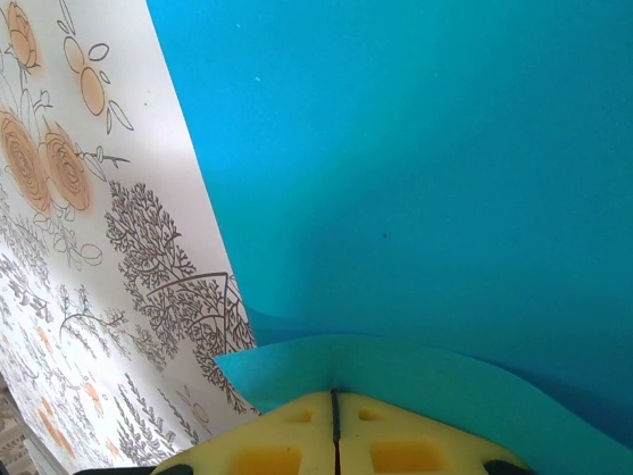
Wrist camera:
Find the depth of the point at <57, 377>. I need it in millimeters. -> 293
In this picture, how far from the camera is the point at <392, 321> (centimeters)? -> 7.4
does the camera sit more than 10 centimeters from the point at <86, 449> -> Yes.
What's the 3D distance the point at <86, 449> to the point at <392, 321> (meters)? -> 0.332
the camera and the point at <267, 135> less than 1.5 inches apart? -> No.
